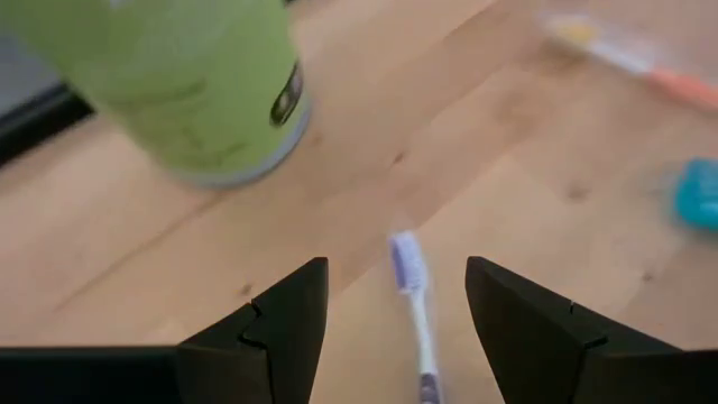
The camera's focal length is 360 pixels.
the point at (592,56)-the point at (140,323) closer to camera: the point at (140,323)
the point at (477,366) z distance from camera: 158 mm
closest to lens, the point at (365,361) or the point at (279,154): the point at (365,361)
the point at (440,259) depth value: 180 mm
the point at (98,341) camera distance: 172 mm
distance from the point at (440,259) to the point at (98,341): 170 mm
